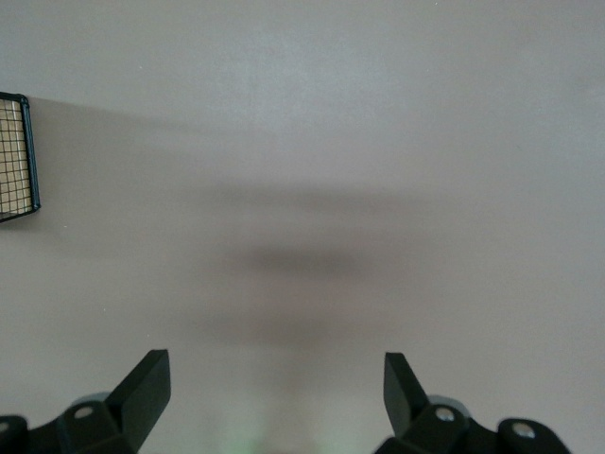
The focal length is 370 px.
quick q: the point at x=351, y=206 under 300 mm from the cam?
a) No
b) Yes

a) No

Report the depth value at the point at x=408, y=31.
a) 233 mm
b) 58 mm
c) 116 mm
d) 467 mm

d) 467 mm

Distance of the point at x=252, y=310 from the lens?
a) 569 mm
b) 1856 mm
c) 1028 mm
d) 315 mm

a) 569 mm

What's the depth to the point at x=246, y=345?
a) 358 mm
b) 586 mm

b) 586 mm

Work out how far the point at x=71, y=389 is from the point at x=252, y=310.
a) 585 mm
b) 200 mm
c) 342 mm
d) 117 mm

c) 342 mm

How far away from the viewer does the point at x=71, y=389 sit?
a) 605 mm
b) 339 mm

a) 605 mm

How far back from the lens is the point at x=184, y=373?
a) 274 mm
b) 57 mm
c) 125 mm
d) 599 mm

d) 599 mm

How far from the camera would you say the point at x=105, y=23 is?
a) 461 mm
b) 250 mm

a) 461 mm

